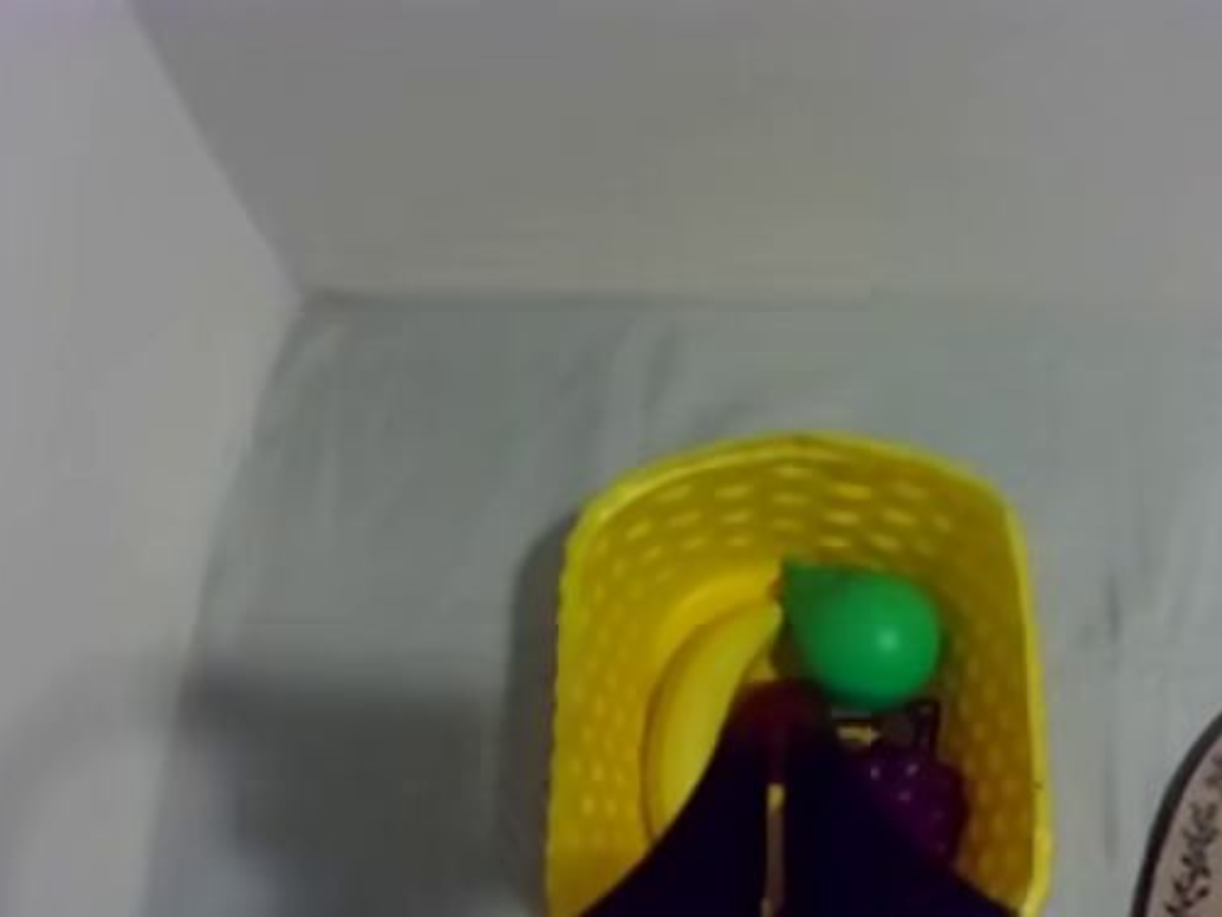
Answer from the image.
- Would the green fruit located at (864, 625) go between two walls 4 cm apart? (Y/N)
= N
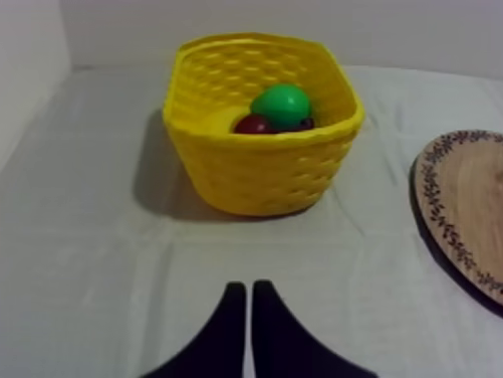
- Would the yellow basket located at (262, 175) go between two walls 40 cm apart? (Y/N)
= Y
